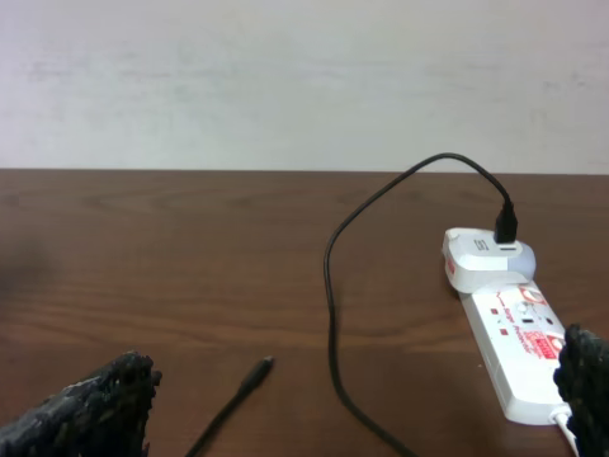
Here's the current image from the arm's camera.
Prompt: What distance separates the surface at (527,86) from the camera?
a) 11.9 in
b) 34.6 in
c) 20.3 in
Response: c

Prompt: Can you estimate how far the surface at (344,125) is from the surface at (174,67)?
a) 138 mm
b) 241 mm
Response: b

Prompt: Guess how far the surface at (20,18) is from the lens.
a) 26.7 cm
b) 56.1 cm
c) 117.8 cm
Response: b

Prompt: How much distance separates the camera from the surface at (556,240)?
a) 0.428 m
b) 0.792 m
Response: a

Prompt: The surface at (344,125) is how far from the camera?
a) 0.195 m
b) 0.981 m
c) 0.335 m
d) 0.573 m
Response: d

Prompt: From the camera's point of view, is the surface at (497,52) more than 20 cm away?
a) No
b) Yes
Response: b

